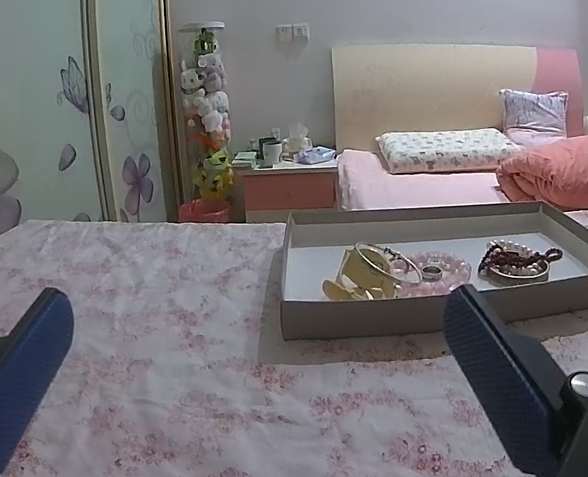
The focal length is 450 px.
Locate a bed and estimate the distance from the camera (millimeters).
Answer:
[420, 190], 1696 millimeters

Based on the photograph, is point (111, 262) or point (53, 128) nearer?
point (111, 262)

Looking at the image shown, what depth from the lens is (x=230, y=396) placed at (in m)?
0.285

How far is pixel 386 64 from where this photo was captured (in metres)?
2.179

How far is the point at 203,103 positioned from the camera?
7.037 ft

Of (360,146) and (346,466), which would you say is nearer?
(346,466)

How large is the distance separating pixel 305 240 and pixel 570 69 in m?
2.421

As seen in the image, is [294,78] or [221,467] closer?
[221,467]

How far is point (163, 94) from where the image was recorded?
87.15 inches

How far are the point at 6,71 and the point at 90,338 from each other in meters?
1.036

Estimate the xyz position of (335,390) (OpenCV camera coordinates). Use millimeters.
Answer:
(28, 102, 287)

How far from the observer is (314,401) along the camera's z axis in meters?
0.279

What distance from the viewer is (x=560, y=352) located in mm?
291

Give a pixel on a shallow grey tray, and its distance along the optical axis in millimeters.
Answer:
(409, 319), 336 millimeters

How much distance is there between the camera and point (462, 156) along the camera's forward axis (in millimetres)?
1888

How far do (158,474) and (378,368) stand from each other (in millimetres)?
163

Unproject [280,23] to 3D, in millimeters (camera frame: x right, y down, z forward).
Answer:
(-63, -1131, 2188)

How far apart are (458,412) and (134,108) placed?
1932mm

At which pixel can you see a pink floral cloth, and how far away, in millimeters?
(233, 431), 253 millimeters

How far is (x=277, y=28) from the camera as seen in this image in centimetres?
220.0
